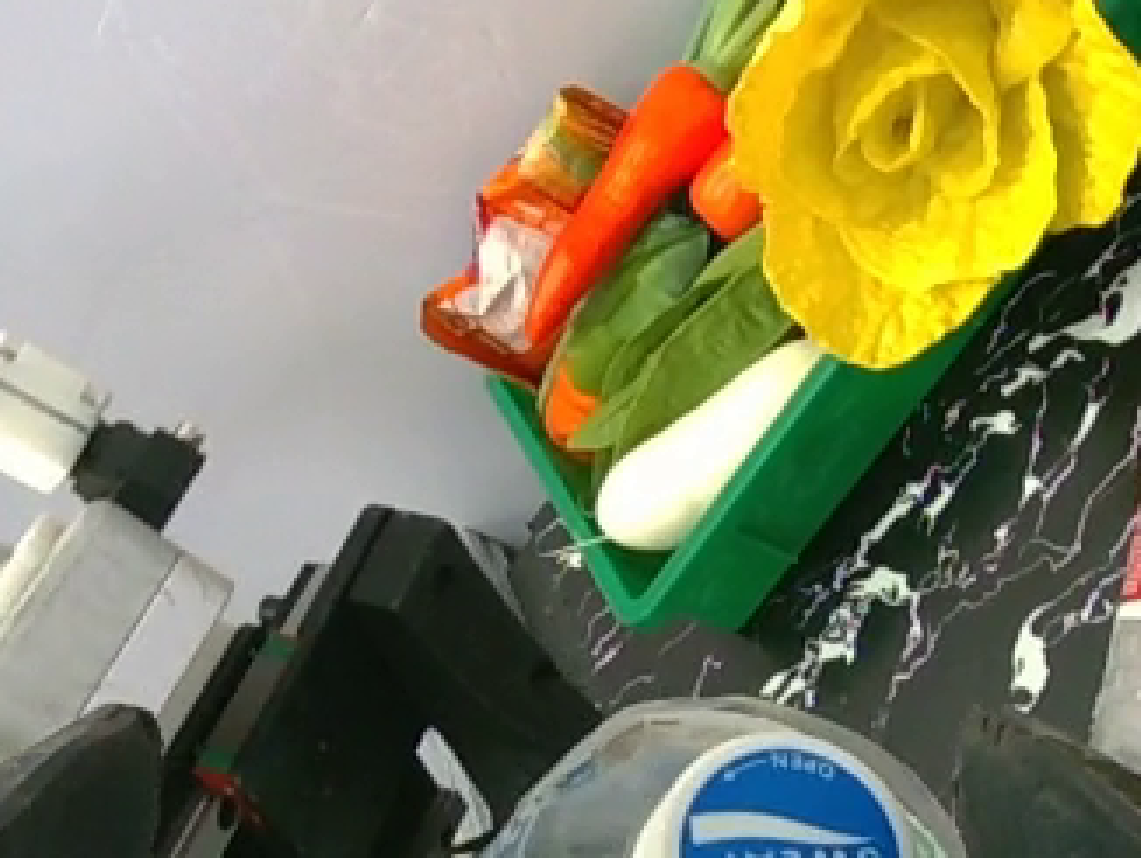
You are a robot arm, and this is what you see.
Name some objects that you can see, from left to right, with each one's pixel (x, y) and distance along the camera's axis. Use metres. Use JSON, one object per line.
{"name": "orange carrot", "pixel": [565, 404], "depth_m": 0.670}
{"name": "green leafy vegetable", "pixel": [631, 365], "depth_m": 0.635}
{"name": "white radish", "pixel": [656, 495], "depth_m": 0.587}
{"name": "green leafy vegetable", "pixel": [666, 257], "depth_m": 0.642}
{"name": "orange carrot", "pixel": [677, 124], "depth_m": 0.622}
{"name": "orange carrot", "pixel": [719, 197], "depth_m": 0.621}
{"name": "green leafy vegetable", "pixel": [733, 316], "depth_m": 0.600}

